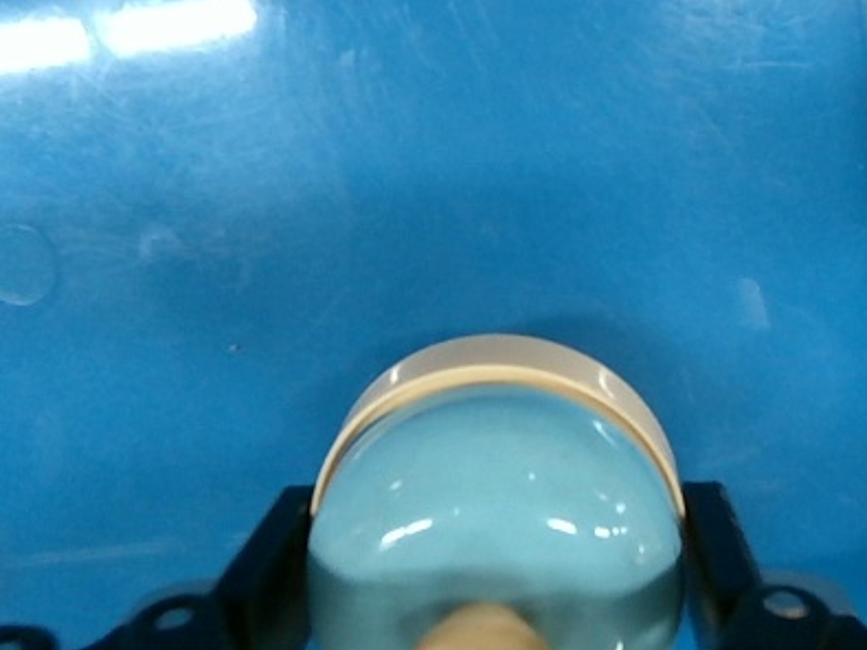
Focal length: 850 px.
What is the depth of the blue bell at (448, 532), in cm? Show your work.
Physical size ≈ 5.5 cm
Endpoints: (310, 532), (683, 532)
Size in the image = 683 - 310 = 373 px
Distance from the camera = focal length · physical size / size in the image = 850 · 5.5 / 373 = 12.5 cm
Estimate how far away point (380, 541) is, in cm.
11.5
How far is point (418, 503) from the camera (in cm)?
11.6
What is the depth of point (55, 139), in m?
0.165
